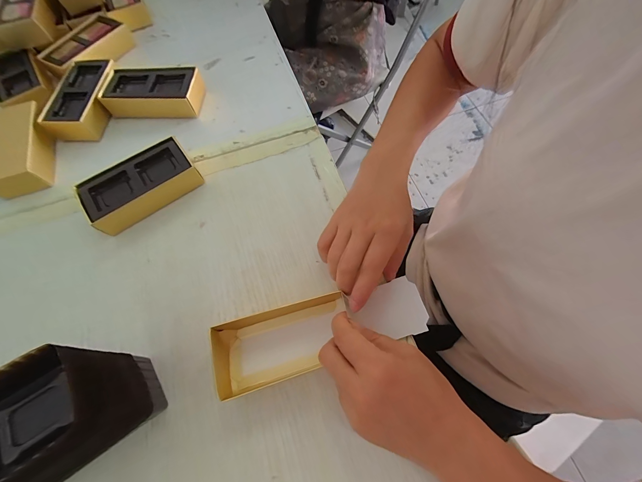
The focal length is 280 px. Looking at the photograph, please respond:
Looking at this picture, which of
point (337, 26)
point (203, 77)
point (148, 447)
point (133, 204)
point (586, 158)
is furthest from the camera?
point (337, 26)

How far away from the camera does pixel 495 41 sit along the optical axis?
0.239 metres

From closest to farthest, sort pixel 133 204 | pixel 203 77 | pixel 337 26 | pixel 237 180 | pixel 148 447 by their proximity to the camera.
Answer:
pixel 148 447
pixel 133 204
pixel 237 180
pixel 203 77
pixel 337 26

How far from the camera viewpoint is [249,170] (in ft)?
1.096

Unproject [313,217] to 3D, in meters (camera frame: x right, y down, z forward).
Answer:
(-0.008, -0.025, 0.303)

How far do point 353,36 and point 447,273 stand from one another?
0.637m

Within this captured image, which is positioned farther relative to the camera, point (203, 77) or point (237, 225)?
point (203, 77)

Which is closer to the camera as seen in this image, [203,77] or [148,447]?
[148,447]

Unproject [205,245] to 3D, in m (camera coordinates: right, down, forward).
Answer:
(-0.121, 0.005, 0.296)

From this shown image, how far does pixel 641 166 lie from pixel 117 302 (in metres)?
0.406

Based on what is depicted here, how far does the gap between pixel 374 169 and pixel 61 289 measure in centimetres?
34.1

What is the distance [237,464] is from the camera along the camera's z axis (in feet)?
0.722

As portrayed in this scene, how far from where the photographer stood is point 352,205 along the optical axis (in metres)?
0.258

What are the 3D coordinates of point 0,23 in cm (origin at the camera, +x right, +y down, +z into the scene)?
(-41.9, -28.5, 36.7)

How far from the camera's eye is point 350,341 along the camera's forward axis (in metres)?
0.202

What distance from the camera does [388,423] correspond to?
0.181 meters

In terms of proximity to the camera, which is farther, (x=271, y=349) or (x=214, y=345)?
(x=271, y=349)

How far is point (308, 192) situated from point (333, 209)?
0.038 m

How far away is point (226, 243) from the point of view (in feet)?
0.971

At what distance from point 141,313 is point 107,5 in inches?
19.88

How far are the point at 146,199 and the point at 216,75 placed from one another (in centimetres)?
22.9

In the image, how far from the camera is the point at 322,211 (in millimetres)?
307

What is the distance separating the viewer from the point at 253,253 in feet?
0.953
